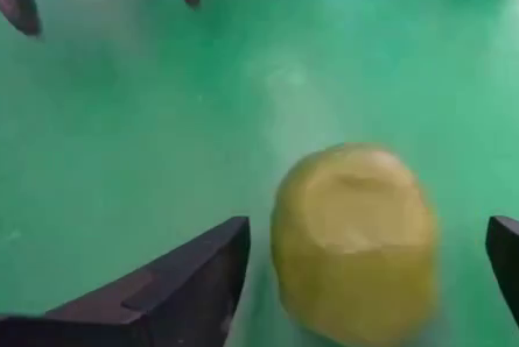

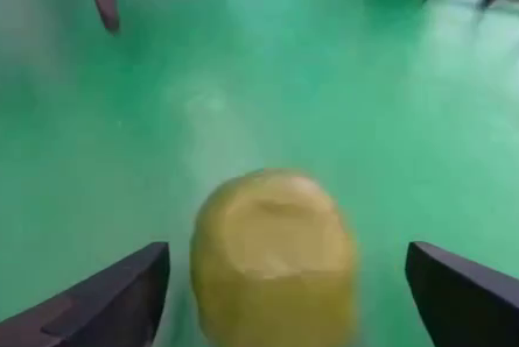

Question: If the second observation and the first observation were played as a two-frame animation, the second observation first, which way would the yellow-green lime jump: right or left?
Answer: right

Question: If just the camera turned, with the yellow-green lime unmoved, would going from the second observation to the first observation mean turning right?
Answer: no

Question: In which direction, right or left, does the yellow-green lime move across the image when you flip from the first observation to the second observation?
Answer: left

